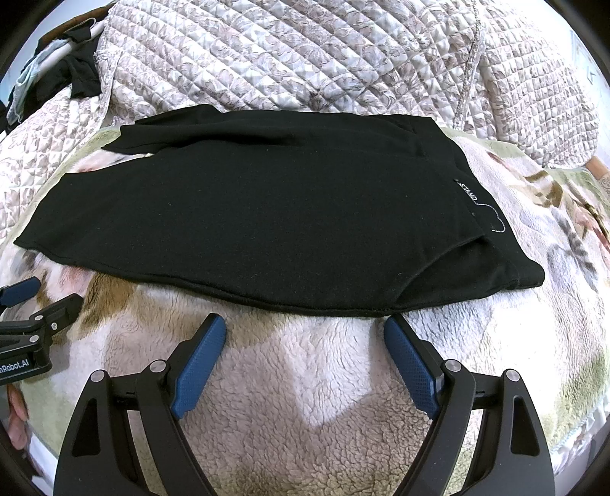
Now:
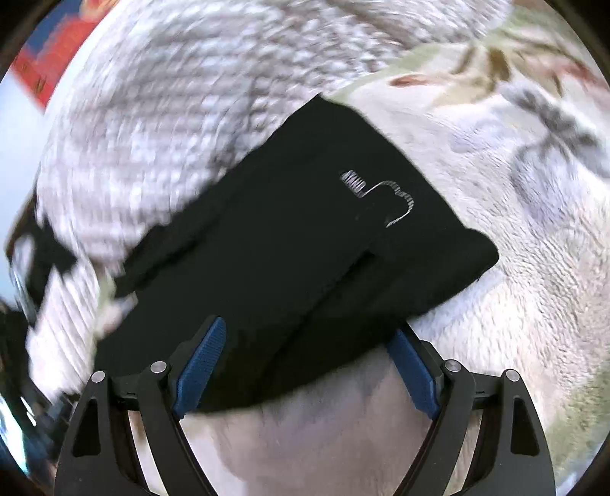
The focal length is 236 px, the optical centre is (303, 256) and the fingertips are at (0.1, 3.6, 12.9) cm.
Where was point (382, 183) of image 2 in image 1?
[489, 205]
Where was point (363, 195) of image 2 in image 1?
[477, 204]
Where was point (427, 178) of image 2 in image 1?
[508, 222]
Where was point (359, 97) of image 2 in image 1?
[464, 144]
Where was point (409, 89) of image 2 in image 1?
[498, 165]
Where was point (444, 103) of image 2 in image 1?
[519, 191]
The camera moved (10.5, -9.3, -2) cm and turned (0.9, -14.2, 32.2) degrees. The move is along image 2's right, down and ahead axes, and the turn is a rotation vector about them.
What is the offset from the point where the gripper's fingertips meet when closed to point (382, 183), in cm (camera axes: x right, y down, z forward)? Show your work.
In image 1: (489, 205)
Lens distortion: too large to triangulate
Depth by eye ~ 14.9 cm
Right of the camera ~ 5.4 cm
Down from the camera ~ -5.0 cm
From the fingertips = (right, down, depth) - fingertips = (5.4, -5.0, 14.9) - (0.1, 3.6, 12.9) = (5.3, -8.6, 2.0) cm
Is that point where the fingertips would close? no
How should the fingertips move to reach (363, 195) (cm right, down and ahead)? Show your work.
In image 1: (477, 204)
Lens distortion: too large to triangulate
Depth by eye ~ 15.3 cm
Right of the camera ~ 4.1 cm
Down from the camera ~ -4.2 cm
From the fingertips = (right, down, depth) - fingertips = (4.1, -4.2, 15.3) - (0.1, 3.6, 12.9) = (4.0, -7.8, 2.4) cm
Is that point where the fingertips would close? no
